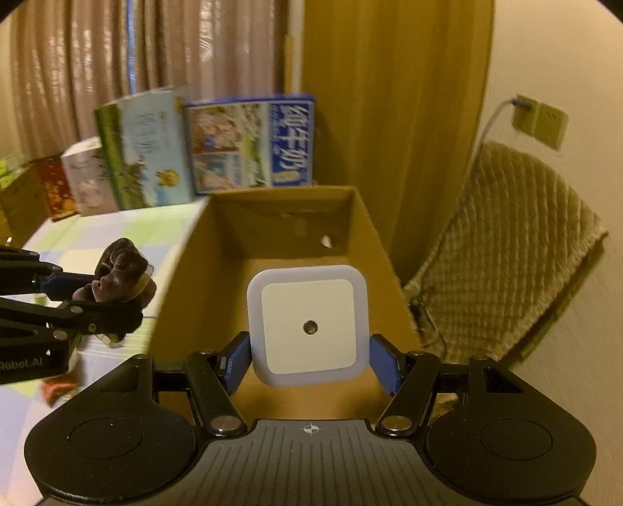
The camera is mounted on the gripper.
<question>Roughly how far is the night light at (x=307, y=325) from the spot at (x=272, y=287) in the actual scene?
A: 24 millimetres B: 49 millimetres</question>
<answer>A</answer>
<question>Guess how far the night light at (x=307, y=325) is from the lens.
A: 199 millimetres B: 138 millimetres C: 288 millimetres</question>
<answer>B</answer>
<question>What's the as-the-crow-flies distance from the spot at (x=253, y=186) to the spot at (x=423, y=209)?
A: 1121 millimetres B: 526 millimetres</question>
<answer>B</answer>
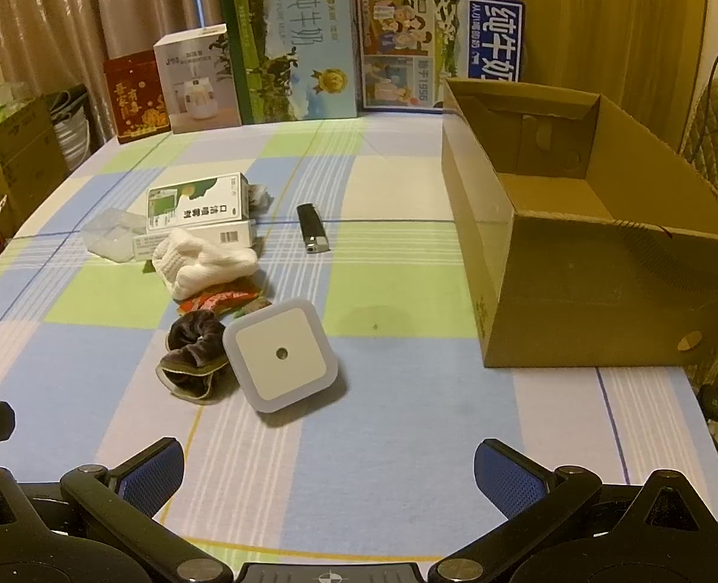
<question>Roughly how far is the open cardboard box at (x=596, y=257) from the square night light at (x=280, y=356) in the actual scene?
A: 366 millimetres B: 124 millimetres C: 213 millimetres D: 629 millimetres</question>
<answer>C</answer>
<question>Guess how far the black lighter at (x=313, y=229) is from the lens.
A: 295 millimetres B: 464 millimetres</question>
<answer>B</answer>
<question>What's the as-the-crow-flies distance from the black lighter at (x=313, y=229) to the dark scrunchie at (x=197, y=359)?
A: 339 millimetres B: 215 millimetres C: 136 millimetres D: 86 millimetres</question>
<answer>B</answer>
